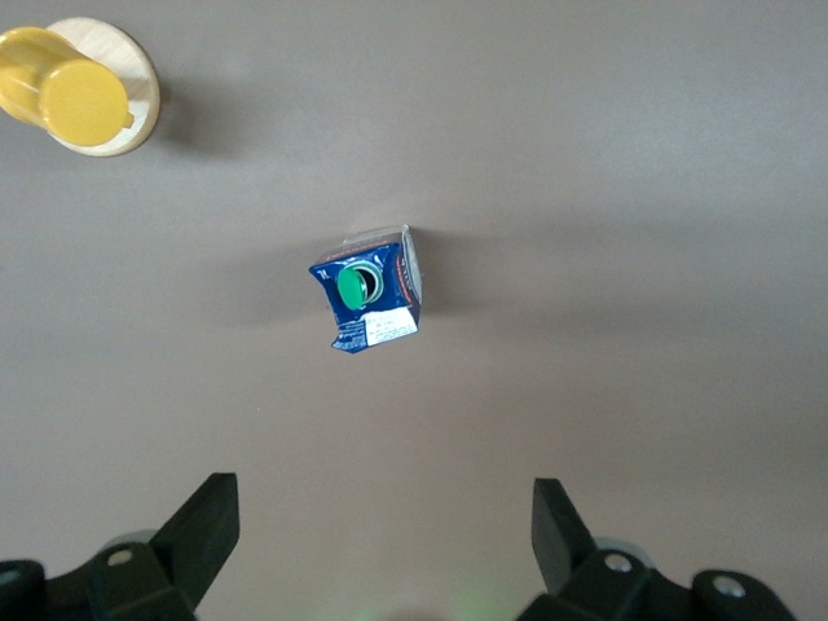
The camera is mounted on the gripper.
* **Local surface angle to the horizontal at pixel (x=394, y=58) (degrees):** 0
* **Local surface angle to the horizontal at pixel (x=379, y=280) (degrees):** 16
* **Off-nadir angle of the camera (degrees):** 14
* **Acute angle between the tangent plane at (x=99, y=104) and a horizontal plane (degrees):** 58
